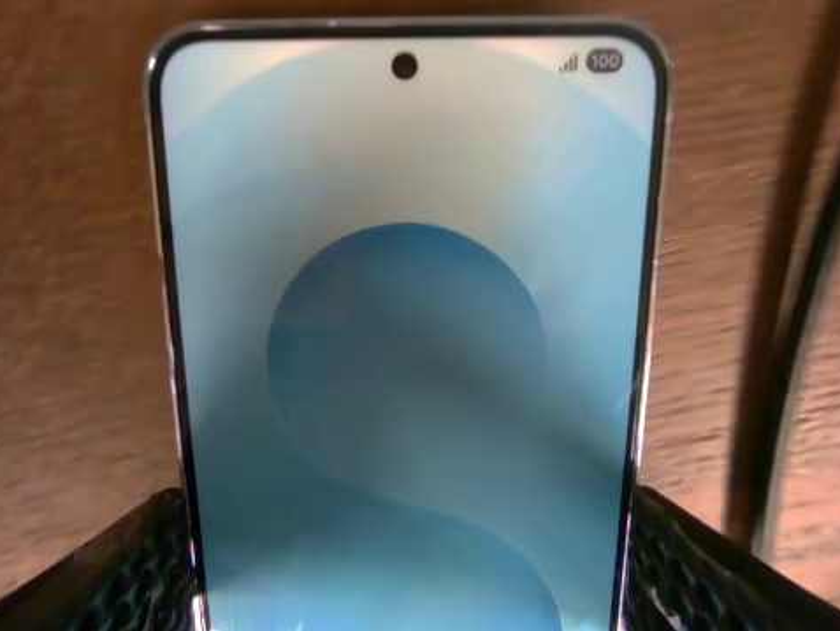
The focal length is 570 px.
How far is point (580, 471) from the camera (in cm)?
8.7
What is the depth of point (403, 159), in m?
0.075
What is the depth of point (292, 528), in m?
0.088
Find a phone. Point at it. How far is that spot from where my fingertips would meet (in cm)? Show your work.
Where the fingertips would meet: at (407, 518), depth ~ 9.5 cm
Phone: at (408, 160), depth ~ 7.5 cm
Ahead = object depth - fingertip depth = 7.5 - 9.5 = -2.0 cm
Right of the fingertips ~ 0.0 cm
Down from the fingertips ~ -5.4 cm
Straight-line distance = sqrt(ahead**2 + right**2 + down**2) = sqrt((-2.0)**2 + 0.0**2 + (-5.4)**2) = 5.8 cm
